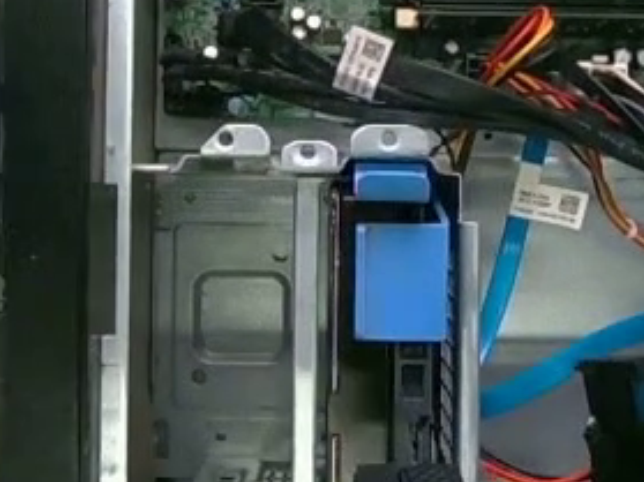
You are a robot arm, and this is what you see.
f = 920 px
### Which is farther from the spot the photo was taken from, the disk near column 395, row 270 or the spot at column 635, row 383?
My answer is the disk near column 395, row 270.

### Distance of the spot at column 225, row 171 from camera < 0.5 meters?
yes

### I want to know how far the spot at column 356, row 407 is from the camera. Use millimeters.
It's 212 millimeters away.

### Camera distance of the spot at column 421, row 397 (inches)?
I'd say 8.3 inches.

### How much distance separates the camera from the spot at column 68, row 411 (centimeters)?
Close to 19.1 centimeters.

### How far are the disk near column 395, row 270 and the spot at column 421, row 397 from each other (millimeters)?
It comes to 30 millimeters.

